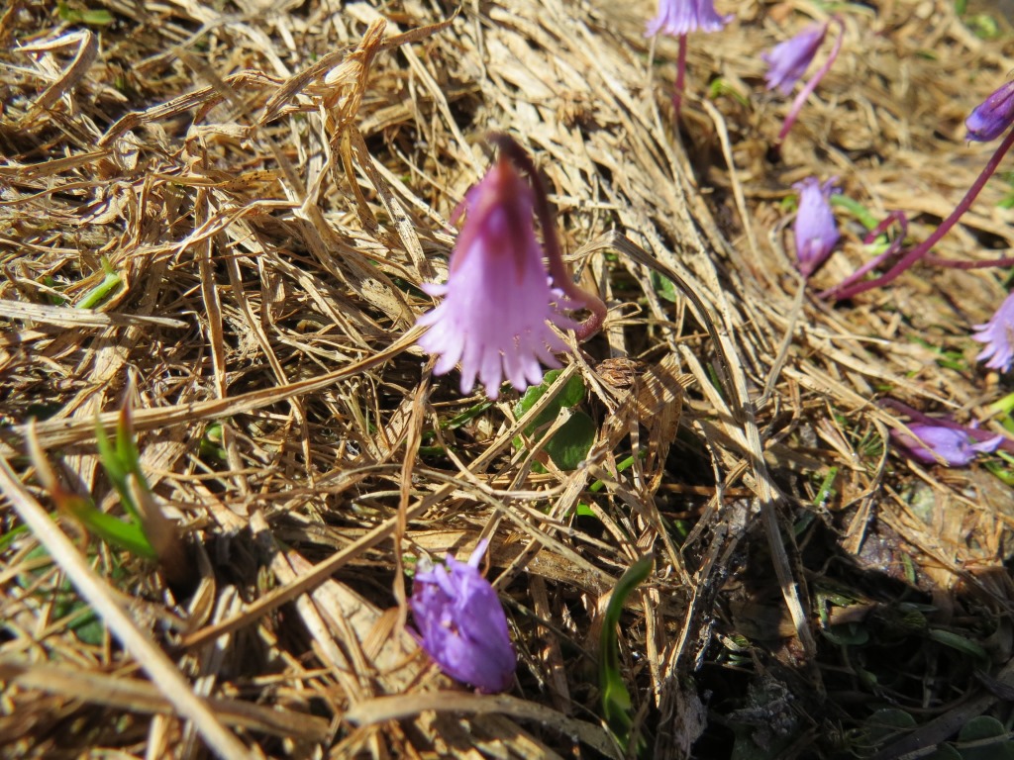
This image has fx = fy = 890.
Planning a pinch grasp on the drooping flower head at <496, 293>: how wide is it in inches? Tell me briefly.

Maybe 0.4 inches.

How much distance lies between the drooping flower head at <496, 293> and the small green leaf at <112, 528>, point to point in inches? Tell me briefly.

Straight line: 1.0 inches.

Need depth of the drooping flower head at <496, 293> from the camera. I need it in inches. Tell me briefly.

The camera is 2.1 inches from the drooping flower head at <496, 293>.

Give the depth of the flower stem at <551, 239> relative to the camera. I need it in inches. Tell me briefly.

Depth: 2.2 inches.

